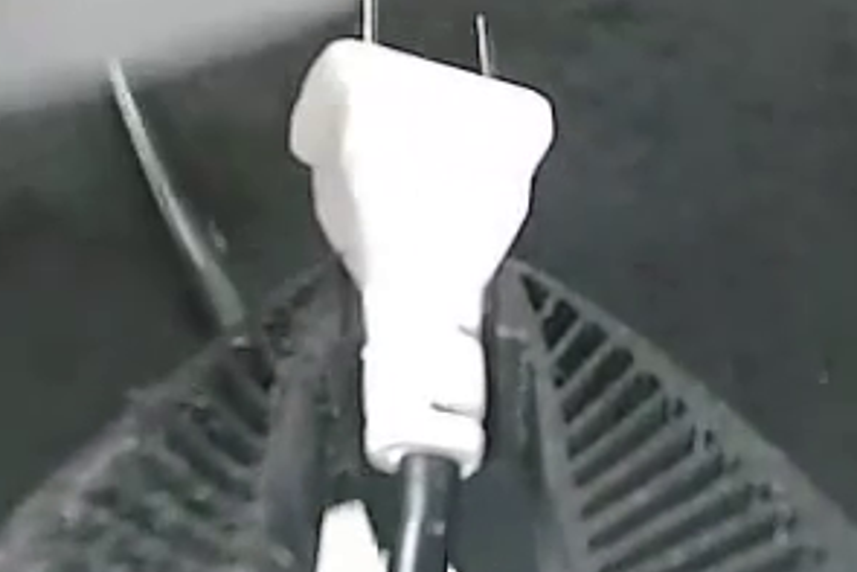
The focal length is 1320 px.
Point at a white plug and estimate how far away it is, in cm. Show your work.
Position in the image: (419, 149)
Edges: (363, 395), (436, 63)
Apparent size = √((436 − 363)² + (395 − 63)²) = 340 px
Actual size ≈ 3.2 cm
Distance = focal length × actual size / apparent size = 1320 × 3.2 / 340 = 12.4 cm
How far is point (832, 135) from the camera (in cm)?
19.9
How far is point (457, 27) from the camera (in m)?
0.197
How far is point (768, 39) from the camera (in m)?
0.203
